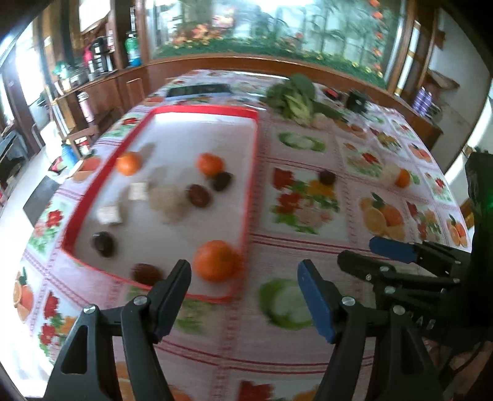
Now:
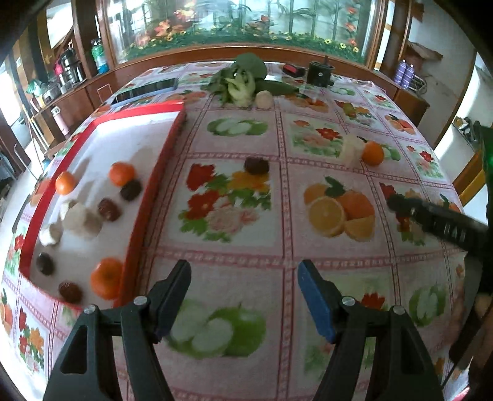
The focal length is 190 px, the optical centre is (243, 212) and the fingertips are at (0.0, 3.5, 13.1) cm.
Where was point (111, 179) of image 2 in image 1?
[199, 167]
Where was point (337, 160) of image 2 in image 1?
[378, 181]
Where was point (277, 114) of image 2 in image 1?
[332, 136]
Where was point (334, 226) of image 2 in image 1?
[379, 229]
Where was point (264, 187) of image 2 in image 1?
[332, 195]
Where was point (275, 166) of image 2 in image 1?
[337, 179]
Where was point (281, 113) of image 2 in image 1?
[334, 135]
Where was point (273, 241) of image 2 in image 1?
[343, 236]
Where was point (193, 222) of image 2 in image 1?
[284, 216]
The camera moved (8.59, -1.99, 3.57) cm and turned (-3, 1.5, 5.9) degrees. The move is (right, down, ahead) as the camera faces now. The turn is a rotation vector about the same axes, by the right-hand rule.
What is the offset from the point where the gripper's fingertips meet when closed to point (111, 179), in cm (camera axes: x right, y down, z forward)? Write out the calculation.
Match in image 1: (199, 167)
Lens distortion: too large to triangulate
Depth ≈ 16.9 cm
Right of the camera ≈ -14.5 cm
Down from the camera ≈ -3.6 cm
Offset = (right, down, depth) - fingertips = (-14.5, -3.6, 16.9) - (0.0, 3.5, 13.1) = (-14.5, -7.1, 3.8) cm
Is that point where the fingertips would close? no
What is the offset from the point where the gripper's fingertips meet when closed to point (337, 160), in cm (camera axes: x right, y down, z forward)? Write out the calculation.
Match in image 1: (378, 181)
Lens distortion: too large to triangulate
Depth ≈ 21.9 cm
Right of the camera ≈ 12.2 cm
Down from the camera ≈ -6.7 cm
Offset = (right, down, depth) - fingertips = (12.2, -6.7, 21.9) - (0.0, 3.5, 13.1) = (12.2, -10.2, 8.8) cm
Is that point where the fingertips would close? no
